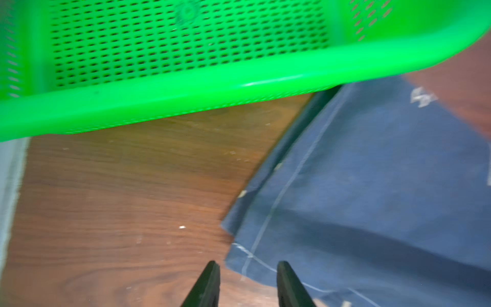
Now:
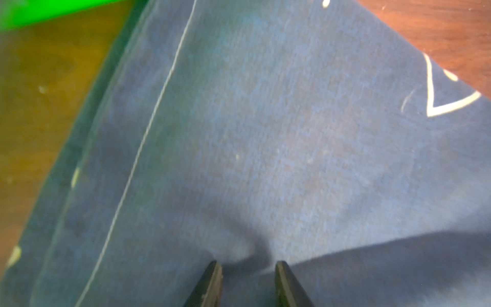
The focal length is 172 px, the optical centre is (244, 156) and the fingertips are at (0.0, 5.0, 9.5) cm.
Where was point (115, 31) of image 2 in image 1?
[305, 103]
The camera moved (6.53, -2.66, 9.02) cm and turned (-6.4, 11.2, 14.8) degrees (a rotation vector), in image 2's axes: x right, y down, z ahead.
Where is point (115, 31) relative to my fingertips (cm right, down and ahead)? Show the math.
Same point in image 1: (305, 103)
Lens distortion: small
Corrected for the turn = (305, 103) rotated by (6.4, -11.2, -14.8) degrees = (254, 74)
Disparity in x = 254 - 115 = 139 px
Pixels from centre = 254 - 244 = 10 px
Depth = (focal length * move right - pixels from centre * move ahead) / disparity = (172 * 6.53 - 10 * 9.02) / 139 = (1123.16 - 90.2) / 139 = 1032.96 / 139 = 7.4 cm
Right of the camera ≈ -5.6 cm
Down from the camera ≈ -5.1 cm
Offset = (right, down, depth) - fingertips = (-5.6, -5.1, 7.4) - (0.0, 5.0, 9.5) = (-5.6, -10.1, -2.1) cm
Between the fingers? no
